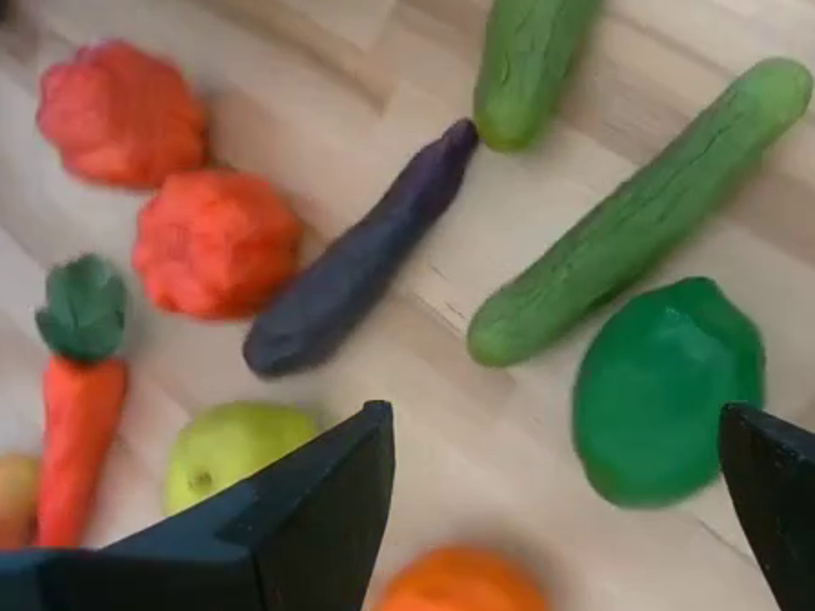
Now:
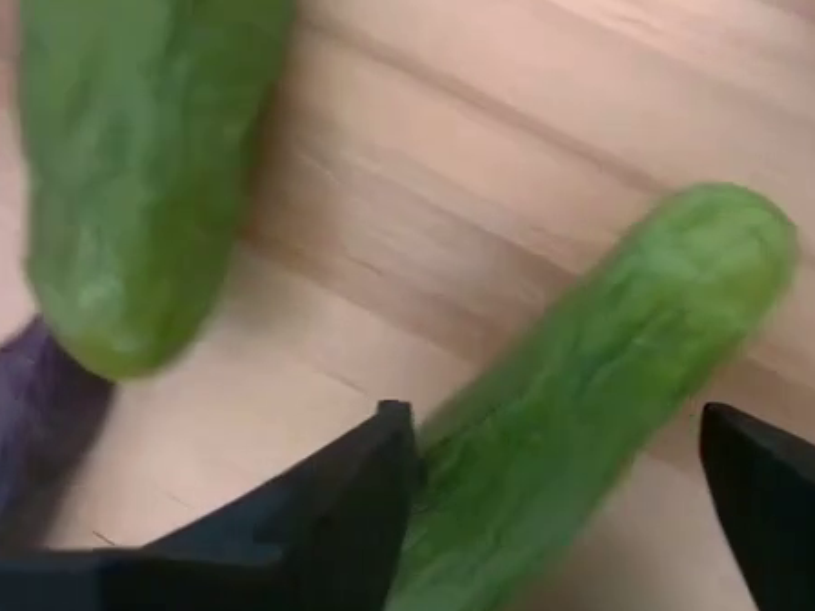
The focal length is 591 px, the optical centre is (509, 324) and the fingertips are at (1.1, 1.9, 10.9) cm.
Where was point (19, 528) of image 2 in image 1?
[404, 246]
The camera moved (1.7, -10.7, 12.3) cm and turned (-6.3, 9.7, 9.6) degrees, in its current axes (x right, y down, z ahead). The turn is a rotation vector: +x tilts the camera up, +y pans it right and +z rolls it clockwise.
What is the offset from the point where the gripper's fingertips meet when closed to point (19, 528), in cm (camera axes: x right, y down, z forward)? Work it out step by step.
In image 1: (404, 246)
Lens distortion: small
With the camera's turn undone = (404, 246) rotated by (6.3, -9.7, -9.6) degrees = (275, 202)
Disparity in y = 202 − 528 = -326 px
Pixels from centre = 202 − 324 = -122 px
Depth = (focal length × move down − pixels from centre × move ahead) ÷ disparity = (591 × (-10.7) − (-122) × 12.3) ÷ (-326) = (-6323.7 − (-1500.6)) ÷ (-326) = -4823.1 ÷ (-326) = 14.8 cm
Right of the camera ≈ -12.5 cm
Down from the camera ≈ 5.2 cm
Offset = (right, down, depth) − fingertips = (-12.5, 5.2, 14.8) − (1.1, 1.9, 10.9) = (-13.6, 3.3, 3.9) cm
Would the fingertips close on that exact spot? no
